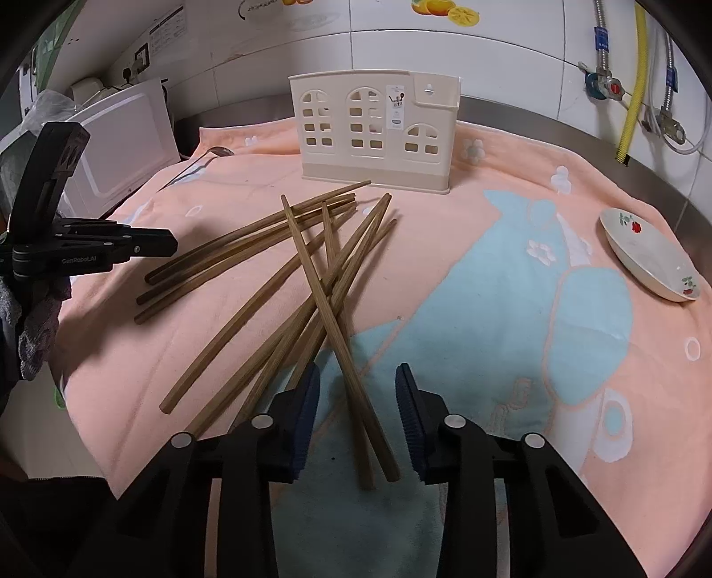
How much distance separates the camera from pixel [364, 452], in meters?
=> 0.116 m
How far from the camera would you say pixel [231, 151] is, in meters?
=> 0.411 m
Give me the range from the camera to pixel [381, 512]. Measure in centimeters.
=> 9.5 cm
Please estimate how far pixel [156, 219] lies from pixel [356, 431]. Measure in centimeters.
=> 37.2 cm
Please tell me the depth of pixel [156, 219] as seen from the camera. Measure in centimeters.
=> 29.5 cm
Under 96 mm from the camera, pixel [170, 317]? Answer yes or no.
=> no
